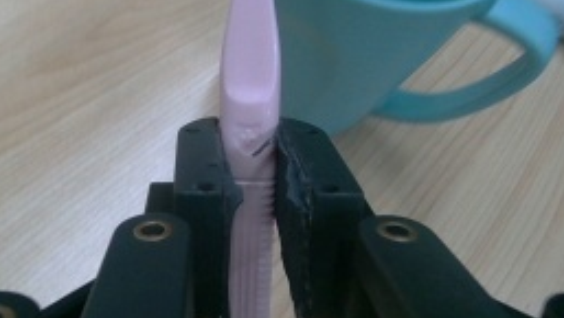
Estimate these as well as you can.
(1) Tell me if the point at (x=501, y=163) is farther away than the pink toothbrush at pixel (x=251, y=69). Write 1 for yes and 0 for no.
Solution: 1
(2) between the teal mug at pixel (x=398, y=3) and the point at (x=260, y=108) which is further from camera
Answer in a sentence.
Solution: The teal mug at pixel (x=398, y=3) is farther.
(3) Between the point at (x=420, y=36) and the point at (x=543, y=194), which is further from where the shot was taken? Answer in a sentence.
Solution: The point at (x=543, y=194) lies farther out.
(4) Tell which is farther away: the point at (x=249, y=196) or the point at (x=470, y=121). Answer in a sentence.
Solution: It would be the point at (x=470, y=121).
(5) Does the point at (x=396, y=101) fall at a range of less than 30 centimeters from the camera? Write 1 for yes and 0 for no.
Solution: 1
